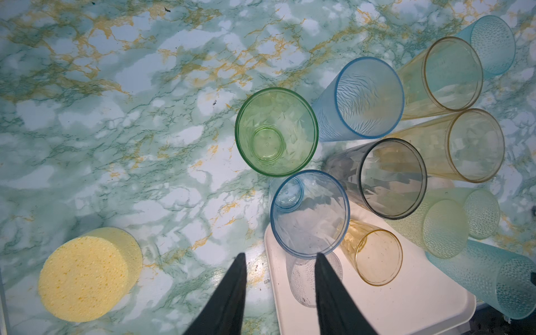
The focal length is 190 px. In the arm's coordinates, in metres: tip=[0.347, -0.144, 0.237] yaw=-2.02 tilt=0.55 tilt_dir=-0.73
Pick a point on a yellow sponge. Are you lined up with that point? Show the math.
Yellow sponge: pixel (90, 272)
Going straight down, the gripper lands at: (254, 196)
Error right in the image ≈ -0.216 m
Error up in the image ≈ -0.081 m
Image right, in the arm's axes = (cos(yaw), sin(yaw)) = (cos(-2.02), sin(-2.02)) = (-0.434, -0.901)
Image up, in the arm's axes = (-sin(yaw), cos(yaw)) = (0.901, -0.434)
Move = error right * image right + error up * image up = -0.216 * (-0.434, -0.901) + (-0.081) * (0.901, -0.434) = (0.021, 0.230) m
New position = tip + move = (0.347, -0.144) + (0.021, 0.230) = (0.368, 0.086) m
Distance to move = sqrt(0.021^2 + 0.230^2) = 0.231 m
Lined up (within 0.02 m)? 0.231 >= 0.02, so no
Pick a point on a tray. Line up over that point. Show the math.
Tray: pixel (421, 305)
Going straight down, the gripper lands at: (254, 196)
Error right in the image ≈ 0.314 m
Error up in the image ≈ -0.203 m
Image right, in the arm's axes = (cos(yaw), sin(yaw)) = (cos(-2.02), sin(-2.02)) = (-0.434, -0.901)
Image up, in the arm's axes = (-sin(yaw), cos(yaw)) = (0.901, -0.434)
Move = error right * image right + error up * image up = 0.314 * (-0.434, -0.901) + (-0.203) * (0.901, -0.434) = (-0.319, -0.195) m
New position = tip + move = (0.347, -0.144) + (-0.319, -0.195) = (0.028, -0.339) m
Distance to move = sqrt((-0.319)^2 + (-0.195)^2) = 0.374 m
Lined up before moving (within 0.02 m)? 0.374 >= 0.02, so no
